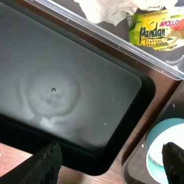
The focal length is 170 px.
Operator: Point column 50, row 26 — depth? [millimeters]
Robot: About 249 millimeters from the camera.
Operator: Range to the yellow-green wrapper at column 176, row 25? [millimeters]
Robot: Depth: 233 millimeters.
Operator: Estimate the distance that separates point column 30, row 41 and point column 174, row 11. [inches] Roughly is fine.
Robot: Somewhere around 8 inches.
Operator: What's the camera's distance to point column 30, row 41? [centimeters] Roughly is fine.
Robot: Estimated at 26 centimeters.
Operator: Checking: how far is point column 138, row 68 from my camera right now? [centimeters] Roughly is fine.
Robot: Close to 26 centimeters.
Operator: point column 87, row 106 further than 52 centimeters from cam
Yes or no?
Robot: No.
